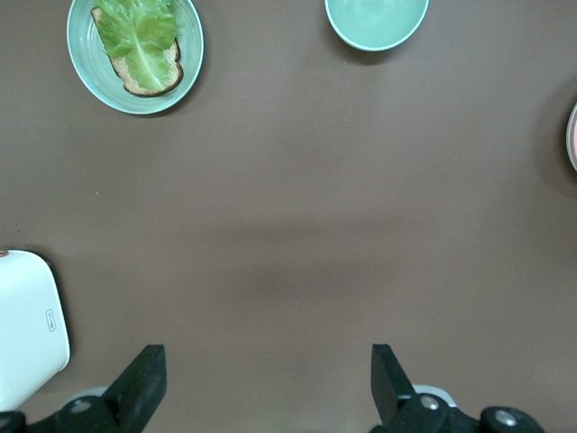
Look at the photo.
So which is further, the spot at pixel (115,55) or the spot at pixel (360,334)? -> the spot at pixel (360,334)
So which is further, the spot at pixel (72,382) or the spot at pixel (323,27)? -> the spot at pixel (72,382)
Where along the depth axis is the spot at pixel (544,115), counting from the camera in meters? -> 0.516 m
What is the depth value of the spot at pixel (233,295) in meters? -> 0.598 m
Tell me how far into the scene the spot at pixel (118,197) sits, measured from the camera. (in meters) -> 0.571 m
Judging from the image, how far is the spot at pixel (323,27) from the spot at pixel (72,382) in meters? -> 0.758 m
